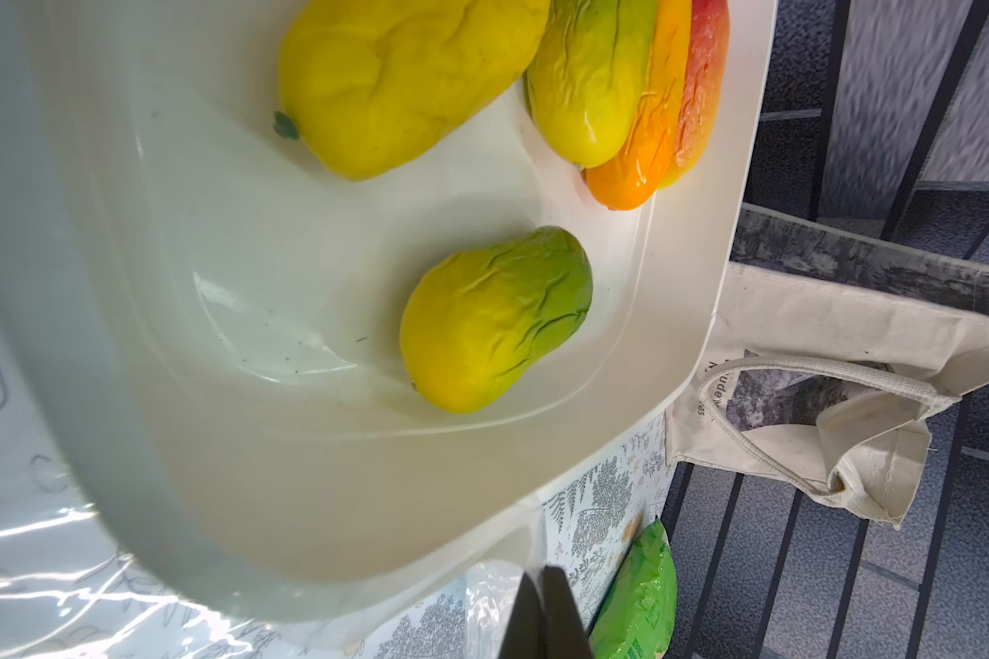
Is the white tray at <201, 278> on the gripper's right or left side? left
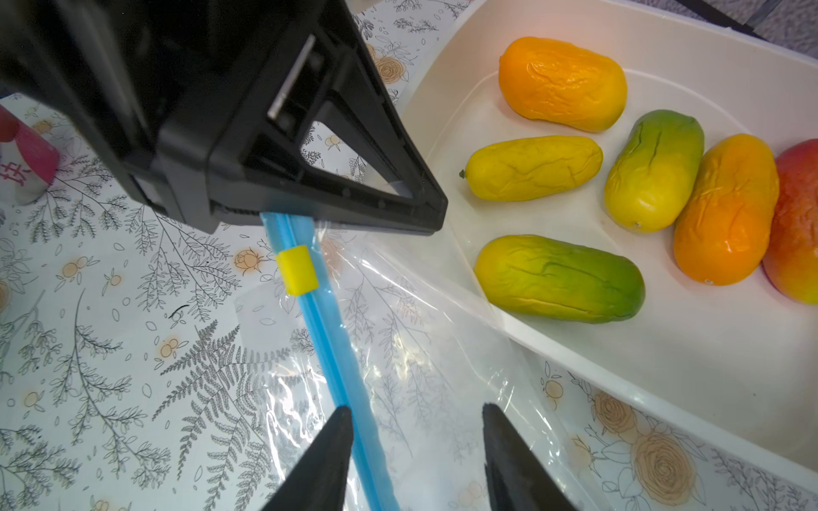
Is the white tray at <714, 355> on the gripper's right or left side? right
